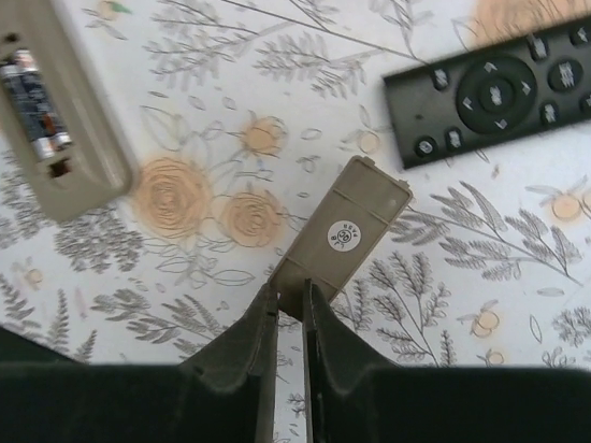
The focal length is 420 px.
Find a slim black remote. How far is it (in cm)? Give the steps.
Position in the image: (566, 73)
Edge pixels: (509, 41), (535, 132)
Apparent span = √((535 - 509)² + (132 - 41)²) = 95 px
Physical span ≈ 3.6 cm
Distance from the camera = focal length × physical span / apparent span = 420 × 3.6 / 95 = 15.9 cm
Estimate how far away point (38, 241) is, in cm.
22.0
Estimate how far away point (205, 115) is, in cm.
19.3
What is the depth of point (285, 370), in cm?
21.6
